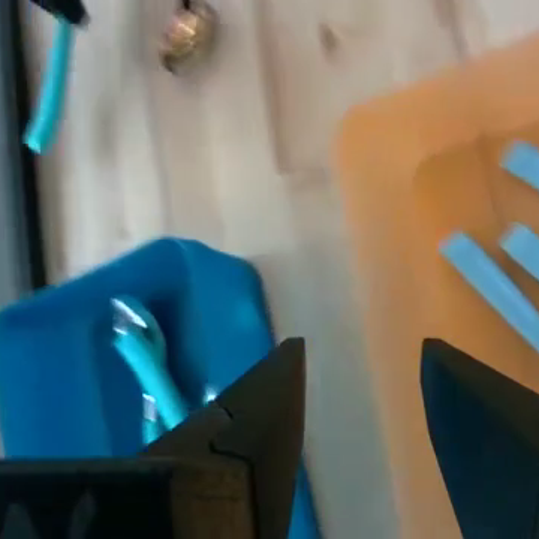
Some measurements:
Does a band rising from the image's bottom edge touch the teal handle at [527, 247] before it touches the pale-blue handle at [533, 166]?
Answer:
yes
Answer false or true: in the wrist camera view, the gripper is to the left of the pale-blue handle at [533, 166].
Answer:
true
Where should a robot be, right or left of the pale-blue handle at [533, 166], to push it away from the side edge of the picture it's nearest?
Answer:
right
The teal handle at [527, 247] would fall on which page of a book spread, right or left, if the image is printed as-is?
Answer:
right
